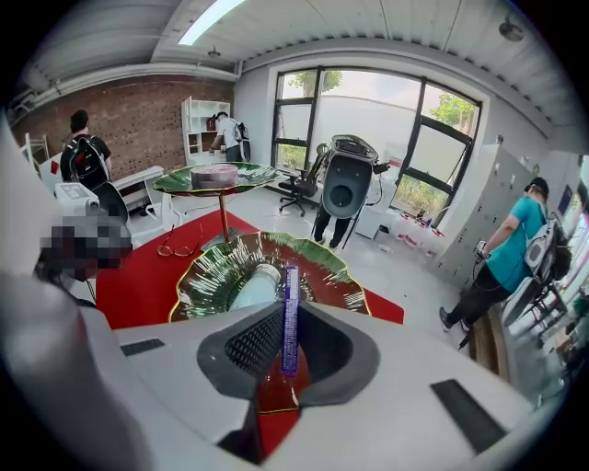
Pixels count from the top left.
Let me know the depth of point (304,233). Tell me briefly.
=> I'd say 1.96 m.
What is the depth value of point (292,114)? Tell me briefly.
=> Depth: 2.37 m.
Is point (216,168) nearer the camera than point (246,217), or is it the reverse? Tell me briefly.
=> Point (216,168) sits closer.
